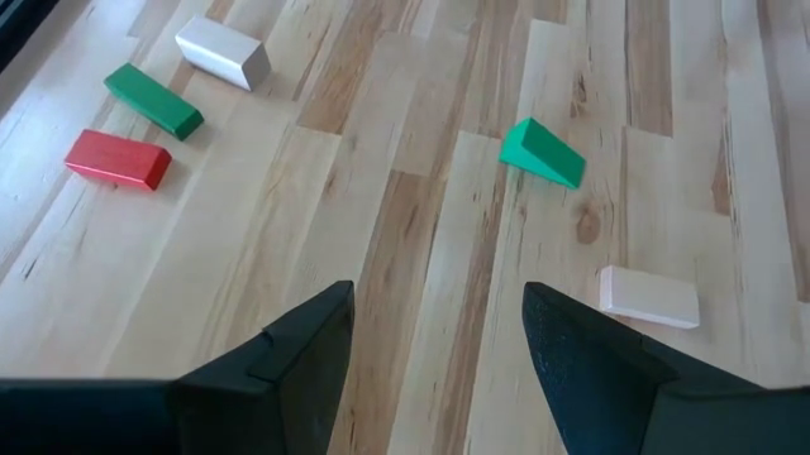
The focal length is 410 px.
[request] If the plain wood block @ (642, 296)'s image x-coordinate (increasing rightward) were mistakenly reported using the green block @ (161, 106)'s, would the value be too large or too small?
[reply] Too small.
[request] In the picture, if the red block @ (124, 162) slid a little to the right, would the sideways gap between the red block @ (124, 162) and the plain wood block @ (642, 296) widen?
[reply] No.
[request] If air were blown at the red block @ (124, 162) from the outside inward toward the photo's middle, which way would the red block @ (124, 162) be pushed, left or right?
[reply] Right.
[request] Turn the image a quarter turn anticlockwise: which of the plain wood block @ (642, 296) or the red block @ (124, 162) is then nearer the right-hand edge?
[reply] The plain wood block.
